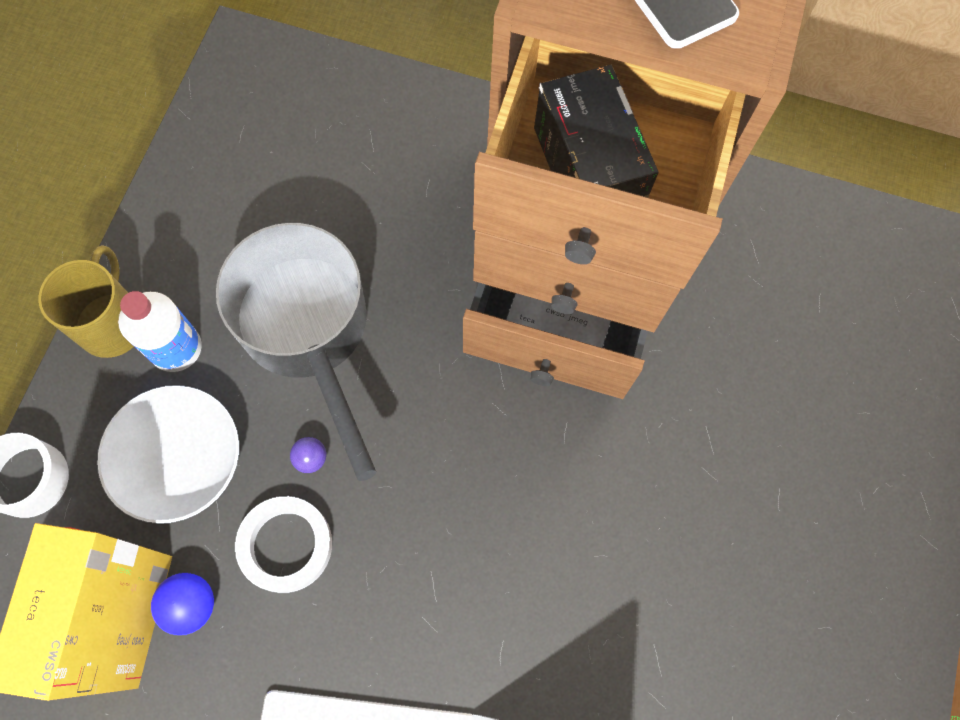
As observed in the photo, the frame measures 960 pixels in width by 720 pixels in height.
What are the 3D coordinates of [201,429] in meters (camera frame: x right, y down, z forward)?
(-0.340, 0.085, 1.066)

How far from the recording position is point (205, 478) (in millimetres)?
1048

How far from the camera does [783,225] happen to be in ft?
3.858

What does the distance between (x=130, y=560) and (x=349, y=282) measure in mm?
430

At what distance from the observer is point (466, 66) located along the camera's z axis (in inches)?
87.50

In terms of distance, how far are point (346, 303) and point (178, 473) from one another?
0.293m

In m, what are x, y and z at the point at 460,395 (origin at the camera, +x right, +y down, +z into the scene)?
(-0.024, 0.044, 1.092)

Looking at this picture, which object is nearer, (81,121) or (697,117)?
(697,117)

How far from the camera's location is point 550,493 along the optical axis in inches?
41.58

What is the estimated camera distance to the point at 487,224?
81.6cm

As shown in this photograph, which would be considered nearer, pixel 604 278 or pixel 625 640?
pixel 604 278

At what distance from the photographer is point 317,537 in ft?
3.314

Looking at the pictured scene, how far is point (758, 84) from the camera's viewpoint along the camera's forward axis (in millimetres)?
729

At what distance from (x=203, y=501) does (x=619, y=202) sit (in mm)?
611

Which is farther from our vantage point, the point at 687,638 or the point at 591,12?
the point at 687,638

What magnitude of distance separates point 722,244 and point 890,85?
1245 millimetres

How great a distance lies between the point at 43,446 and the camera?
39.85 inches
